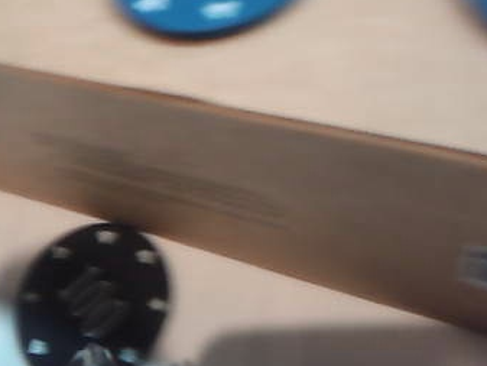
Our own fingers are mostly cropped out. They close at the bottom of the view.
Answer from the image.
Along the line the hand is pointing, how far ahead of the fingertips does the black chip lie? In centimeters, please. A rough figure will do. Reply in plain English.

I'd say 5 centimeters.

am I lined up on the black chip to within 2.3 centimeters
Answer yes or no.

No.

